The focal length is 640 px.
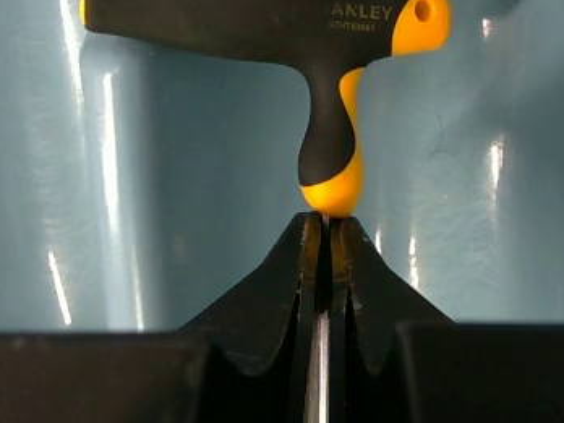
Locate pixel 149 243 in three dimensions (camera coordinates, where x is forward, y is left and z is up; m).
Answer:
(0.213, 0.043, -0.010)

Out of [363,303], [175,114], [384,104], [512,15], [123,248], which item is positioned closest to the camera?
[363,303]

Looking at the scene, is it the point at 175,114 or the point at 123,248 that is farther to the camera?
the point at 123,248

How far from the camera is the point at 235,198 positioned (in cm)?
20.0

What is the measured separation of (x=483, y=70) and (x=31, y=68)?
0.146m

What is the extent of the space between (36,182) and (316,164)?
13.7 centimetres

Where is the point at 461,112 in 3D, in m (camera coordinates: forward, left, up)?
(0.168, -0.048, 0.027)

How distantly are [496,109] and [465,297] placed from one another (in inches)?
2.24

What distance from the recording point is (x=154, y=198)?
0.677 ft

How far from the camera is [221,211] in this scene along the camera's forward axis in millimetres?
203

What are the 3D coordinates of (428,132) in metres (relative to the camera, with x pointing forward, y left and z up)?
(0.173, -0.040, 0.022)

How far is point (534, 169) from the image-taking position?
167 millimetres

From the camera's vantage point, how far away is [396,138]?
0.577 ft

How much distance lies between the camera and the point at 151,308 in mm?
221

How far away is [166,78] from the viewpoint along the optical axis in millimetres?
191

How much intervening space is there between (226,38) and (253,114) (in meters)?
0.068

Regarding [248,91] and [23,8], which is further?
[23,8]

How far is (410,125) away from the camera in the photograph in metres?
0.173

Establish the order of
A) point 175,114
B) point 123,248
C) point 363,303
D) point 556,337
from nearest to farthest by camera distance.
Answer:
point 556,337
point 363,303
point 175,114
point 123,248

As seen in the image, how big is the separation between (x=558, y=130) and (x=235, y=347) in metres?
0.122

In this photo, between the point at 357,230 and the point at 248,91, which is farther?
the point at 248,91

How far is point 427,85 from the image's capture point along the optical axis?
16.8cm

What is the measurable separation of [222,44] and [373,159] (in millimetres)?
73
